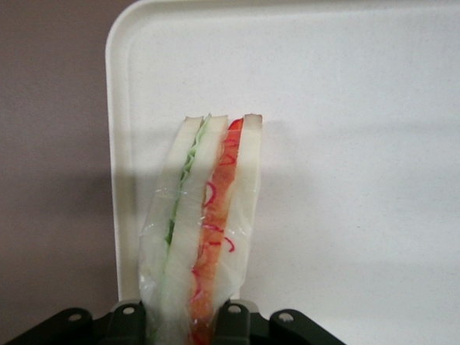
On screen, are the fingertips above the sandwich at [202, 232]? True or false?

false

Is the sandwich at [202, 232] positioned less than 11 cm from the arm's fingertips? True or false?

true

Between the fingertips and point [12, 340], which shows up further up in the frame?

the fingertips

